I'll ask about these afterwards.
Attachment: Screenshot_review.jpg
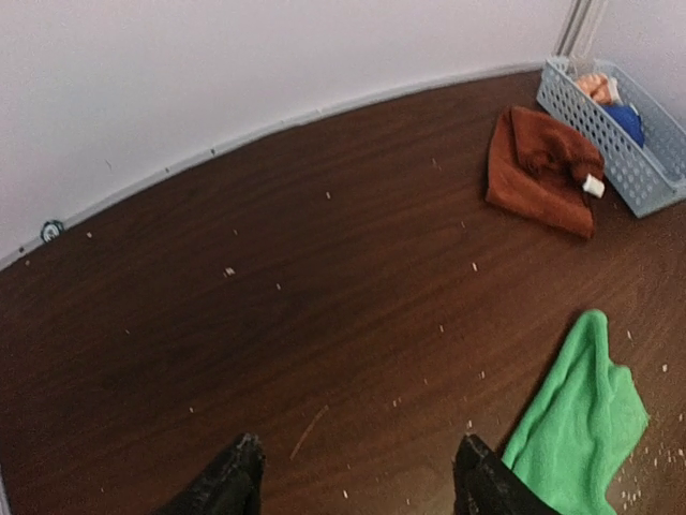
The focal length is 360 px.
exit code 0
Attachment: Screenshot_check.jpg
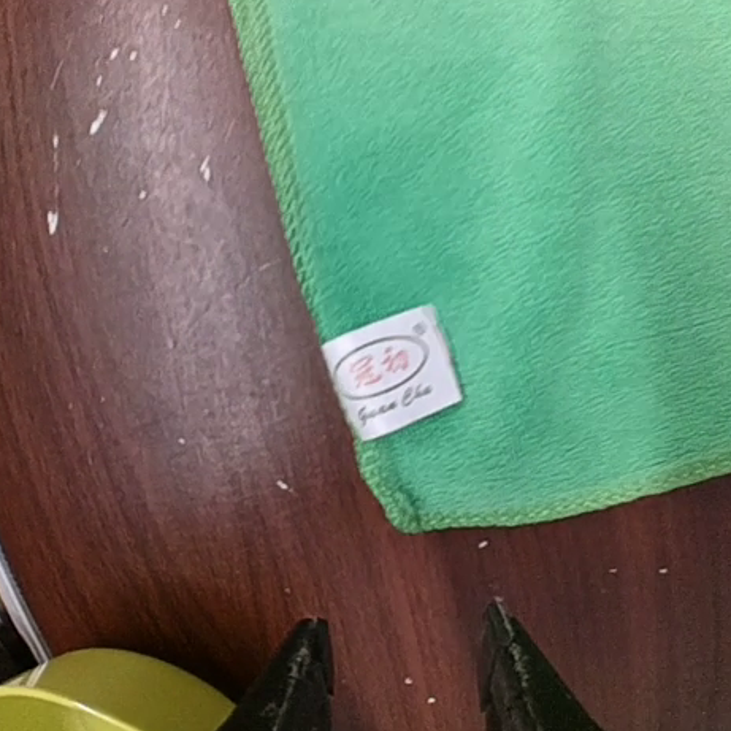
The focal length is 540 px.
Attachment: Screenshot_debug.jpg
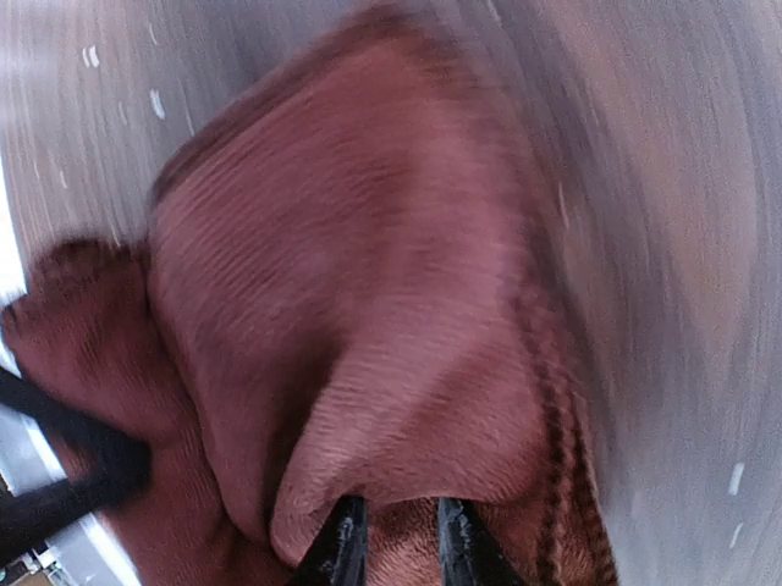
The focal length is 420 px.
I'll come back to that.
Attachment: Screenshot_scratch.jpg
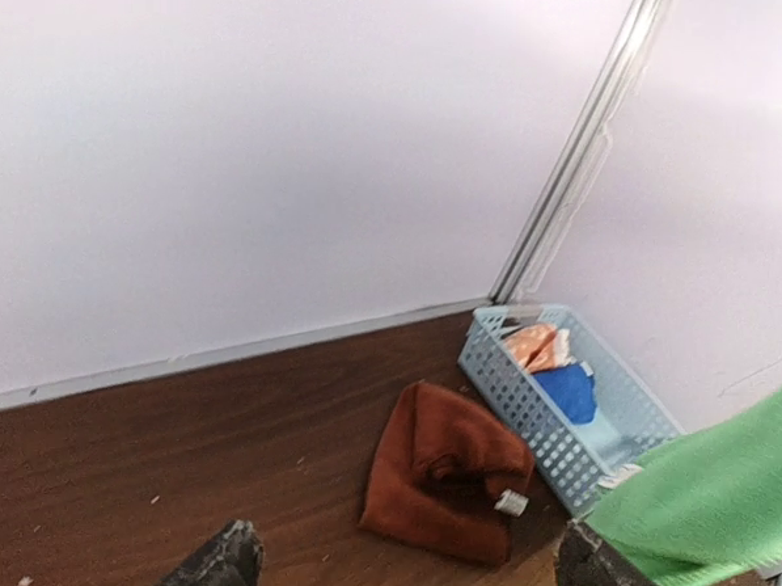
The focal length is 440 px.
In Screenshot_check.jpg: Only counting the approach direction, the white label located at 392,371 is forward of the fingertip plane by 5.7 cm.
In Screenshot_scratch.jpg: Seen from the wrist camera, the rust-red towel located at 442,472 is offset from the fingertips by 3.7 cm right.
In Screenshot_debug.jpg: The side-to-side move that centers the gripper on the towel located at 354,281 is 1.0 cm left.
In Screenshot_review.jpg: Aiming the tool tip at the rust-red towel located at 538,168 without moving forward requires 22.7 cm right and 3.6 cm up.
